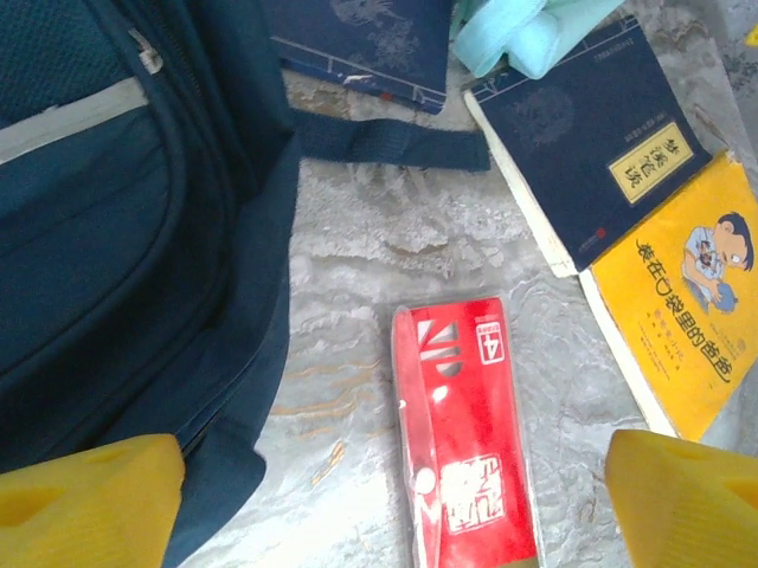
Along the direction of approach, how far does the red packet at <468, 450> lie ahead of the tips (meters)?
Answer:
0.116 meters
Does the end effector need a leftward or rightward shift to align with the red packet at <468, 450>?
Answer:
right
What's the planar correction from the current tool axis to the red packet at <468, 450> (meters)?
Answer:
right 0.042 meters, down 0.114 meters
